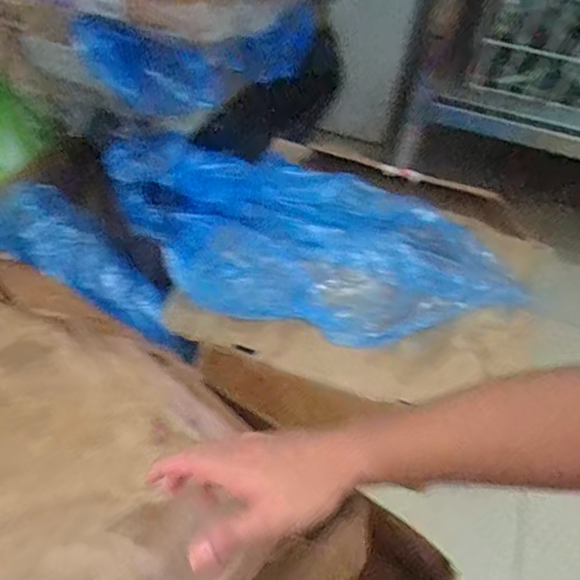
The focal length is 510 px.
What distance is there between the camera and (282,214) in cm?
90.9

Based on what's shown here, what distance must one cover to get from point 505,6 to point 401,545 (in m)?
0.876

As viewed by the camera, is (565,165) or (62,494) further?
(565,165)

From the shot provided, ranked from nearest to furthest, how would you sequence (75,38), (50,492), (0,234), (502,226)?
(50,492), (75,38), (0,234), (502,226)

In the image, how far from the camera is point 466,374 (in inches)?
30.87

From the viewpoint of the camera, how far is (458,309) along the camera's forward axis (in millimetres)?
861

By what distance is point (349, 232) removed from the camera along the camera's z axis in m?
0.925

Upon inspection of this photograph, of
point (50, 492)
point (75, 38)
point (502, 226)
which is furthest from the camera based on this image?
point (502, 226)

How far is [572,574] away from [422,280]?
488 mm

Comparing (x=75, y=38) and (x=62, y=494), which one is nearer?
(x=62, y=494)

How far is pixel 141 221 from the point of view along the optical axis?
83.5cm

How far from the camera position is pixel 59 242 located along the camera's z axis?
773 millimetres

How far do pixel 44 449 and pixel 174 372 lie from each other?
0.586 ft

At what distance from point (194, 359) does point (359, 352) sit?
0.854 ft

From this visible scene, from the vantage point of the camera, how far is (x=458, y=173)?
1220 mm

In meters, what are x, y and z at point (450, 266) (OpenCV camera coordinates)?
(0.289, -0.042, 0.910)

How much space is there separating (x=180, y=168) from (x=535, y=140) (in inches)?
26.65

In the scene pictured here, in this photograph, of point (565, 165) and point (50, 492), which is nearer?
point (50, 492)

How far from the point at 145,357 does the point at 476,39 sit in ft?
2.823

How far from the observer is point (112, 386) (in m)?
0.672

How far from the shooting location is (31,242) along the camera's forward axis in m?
0.777

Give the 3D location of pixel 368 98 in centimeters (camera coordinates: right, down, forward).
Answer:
(18.9, -46.1, 121.7)

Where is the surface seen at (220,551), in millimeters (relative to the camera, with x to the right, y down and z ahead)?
(-49, 186, 360)
